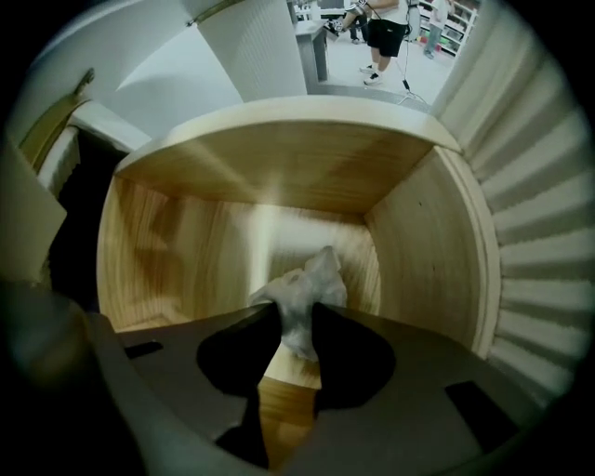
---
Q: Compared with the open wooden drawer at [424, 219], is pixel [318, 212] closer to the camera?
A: No.
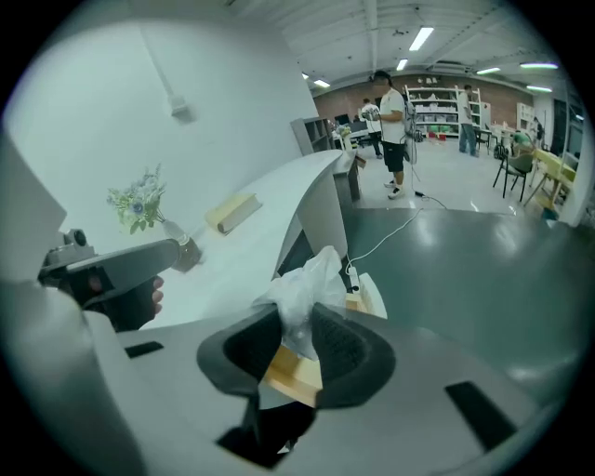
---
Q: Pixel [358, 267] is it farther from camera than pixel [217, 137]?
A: Yes.
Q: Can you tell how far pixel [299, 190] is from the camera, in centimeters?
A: Looks like 43.3cm.
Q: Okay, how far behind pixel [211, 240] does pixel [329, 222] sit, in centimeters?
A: 43.6cm.
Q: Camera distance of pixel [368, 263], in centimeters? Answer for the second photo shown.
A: 95.8cm.
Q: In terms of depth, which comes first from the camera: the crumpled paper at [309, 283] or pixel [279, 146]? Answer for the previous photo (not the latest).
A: Pretty sure it's pixel [279, 146].
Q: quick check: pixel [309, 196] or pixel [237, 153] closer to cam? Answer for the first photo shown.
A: Pixel [237, 153], it seems.
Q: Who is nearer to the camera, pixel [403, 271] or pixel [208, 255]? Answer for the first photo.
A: Closer: pixel [403, 271]
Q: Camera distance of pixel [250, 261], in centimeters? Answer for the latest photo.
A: Roughly 26.1cm from the viewpoint.
